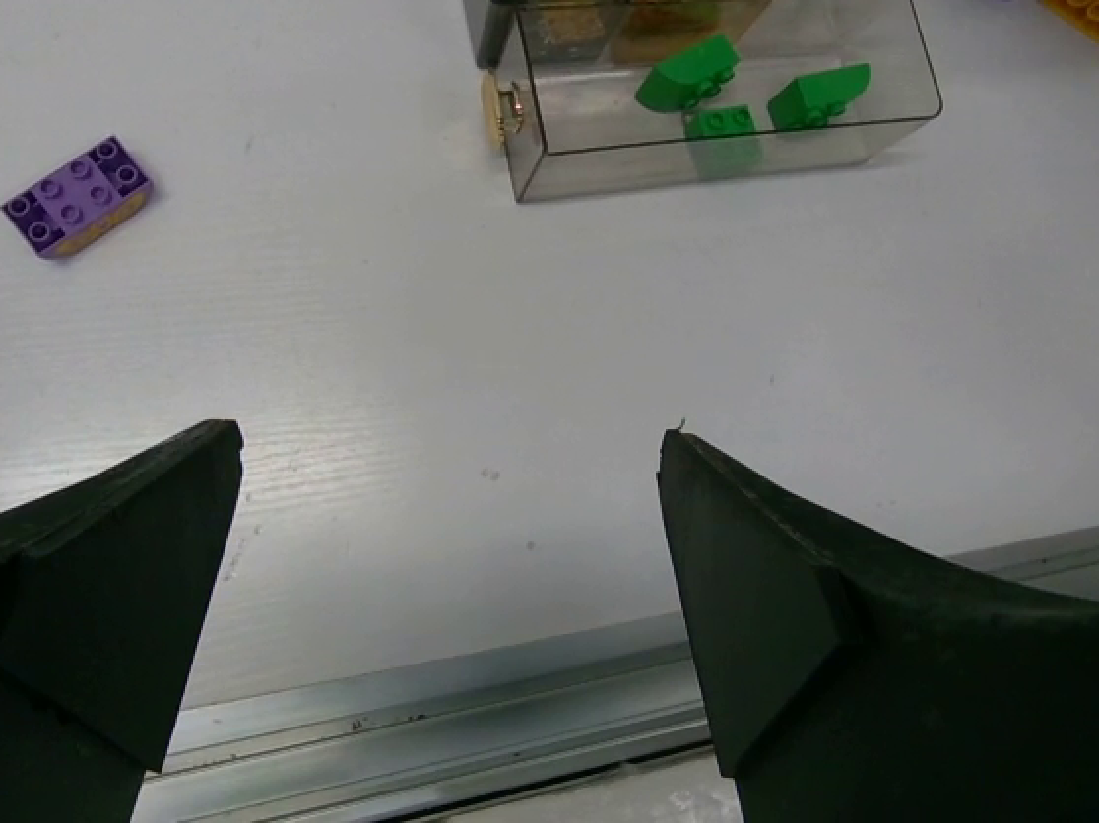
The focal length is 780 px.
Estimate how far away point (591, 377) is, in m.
0.41
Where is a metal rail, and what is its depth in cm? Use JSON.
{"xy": [497, 715], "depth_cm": 37.2}
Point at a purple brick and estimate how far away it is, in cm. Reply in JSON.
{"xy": [77, 195], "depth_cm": 36.7}
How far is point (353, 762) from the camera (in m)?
0.36
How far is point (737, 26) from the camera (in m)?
0.42
